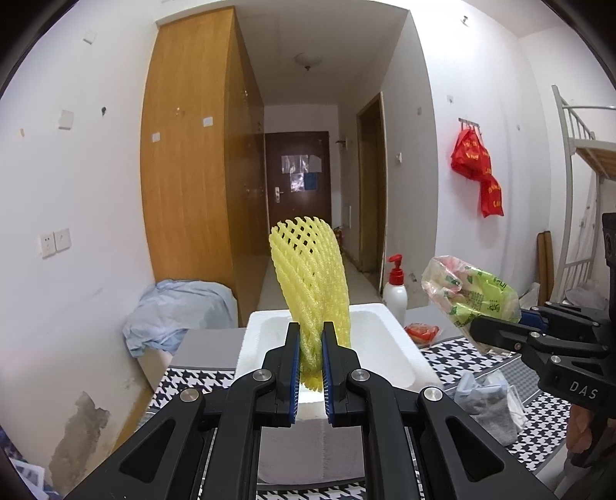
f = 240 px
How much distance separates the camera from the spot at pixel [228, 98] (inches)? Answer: Maybe 45.3 inches.
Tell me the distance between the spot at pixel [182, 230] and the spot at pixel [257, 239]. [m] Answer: Roughly 1.275 meters.
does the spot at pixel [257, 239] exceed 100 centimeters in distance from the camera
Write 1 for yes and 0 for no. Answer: 1
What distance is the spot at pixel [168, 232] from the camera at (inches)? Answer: It's 50.6 inches away.
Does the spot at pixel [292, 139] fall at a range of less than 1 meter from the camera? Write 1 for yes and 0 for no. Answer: 0
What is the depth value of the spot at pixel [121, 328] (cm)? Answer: Roughly 94.0 centimeters.
